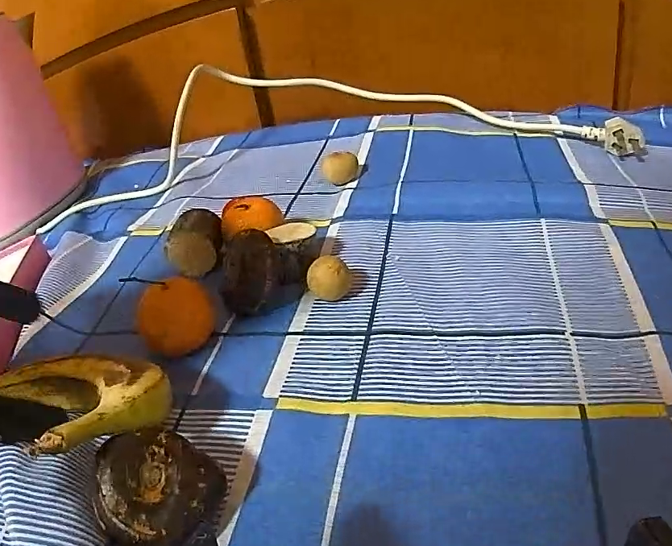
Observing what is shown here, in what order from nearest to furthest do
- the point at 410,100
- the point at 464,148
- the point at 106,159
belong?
the point at 464,148 → the point at 410,100 → the point at 106,159

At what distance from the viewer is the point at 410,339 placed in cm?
22.0

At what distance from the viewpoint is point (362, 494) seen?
156 millimetres

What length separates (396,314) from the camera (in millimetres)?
236

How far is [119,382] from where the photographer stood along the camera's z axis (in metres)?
0.180

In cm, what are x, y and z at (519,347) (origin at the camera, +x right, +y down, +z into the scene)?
(7.9, 3.1, 20.2)

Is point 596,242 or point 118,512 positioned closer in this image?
point 118,512

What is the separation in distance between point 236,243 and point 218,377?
6.9cm

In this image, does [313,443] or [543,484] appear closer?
[543,484]

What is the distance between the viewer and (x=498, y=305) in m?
0.228

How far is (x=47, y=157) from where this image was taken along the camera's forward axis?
0.432 metres

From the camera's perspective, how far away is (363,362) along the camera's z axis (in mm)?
213

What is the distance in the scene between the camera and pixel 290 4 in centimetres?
46.1

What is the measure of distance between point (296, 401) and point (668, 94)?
486 mm

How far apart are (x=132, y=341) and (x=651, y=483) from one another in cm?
25.4

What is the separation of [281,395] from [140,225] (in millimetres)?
235

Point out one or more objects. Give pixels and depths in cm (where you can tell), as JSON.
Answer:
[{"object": "dark flattened fruit", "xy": [153, 491], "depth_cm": 14.6}, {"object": "orange", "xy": [177, 314], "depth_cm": 22.7}, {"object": "pink kettle", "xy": [0, 125]}]

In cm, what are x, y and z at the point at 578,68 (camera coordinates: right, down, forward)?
(23.0, -22.0, 43.1)
